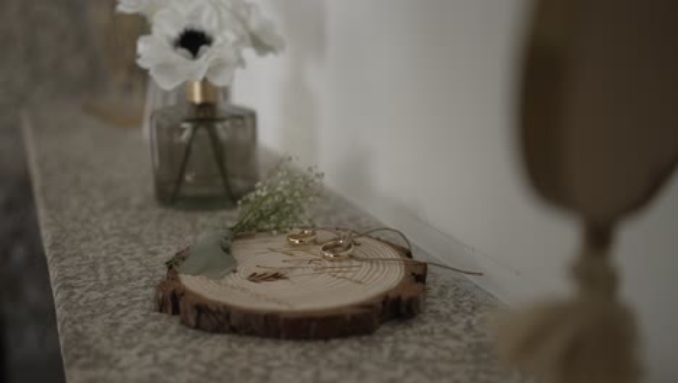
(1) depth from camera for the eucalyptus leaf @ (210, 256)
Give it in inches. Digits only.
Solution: 25.6
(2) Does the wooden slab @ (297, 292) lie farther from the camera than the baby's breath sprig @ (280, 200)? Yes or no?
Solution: No
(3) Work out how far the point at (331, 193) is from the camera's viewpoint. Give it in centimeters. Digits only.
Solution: 91.0
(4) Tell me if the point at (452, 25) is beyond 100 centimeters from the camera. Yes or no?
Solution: No
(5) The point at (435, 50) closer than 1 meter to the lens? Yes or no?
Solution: Yes
